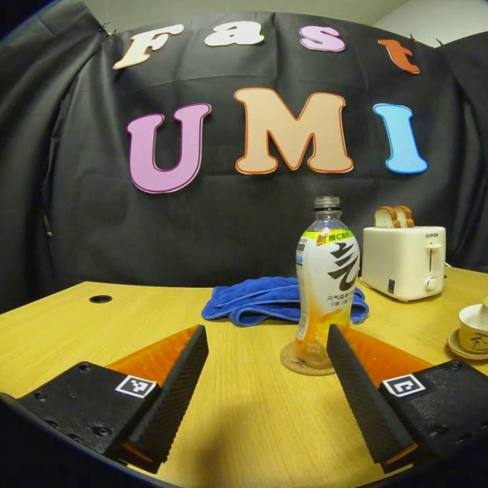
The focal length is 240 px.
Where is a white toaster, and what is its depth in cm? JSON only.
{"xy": [402, 251], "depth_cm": 40.4}
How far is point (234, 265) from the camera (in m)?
0.668
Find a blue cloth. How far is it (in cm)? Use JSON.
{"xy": [259, 299], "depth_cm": 37.6}
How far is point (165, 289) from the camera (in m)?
0.559
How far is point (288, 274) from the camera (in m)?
0.681
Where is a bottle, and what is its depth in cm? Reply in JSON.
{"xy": [329, 252], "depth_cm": 20.3}
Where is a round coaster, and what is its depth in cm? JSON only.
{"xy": [293, 362], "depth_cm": 23.6}
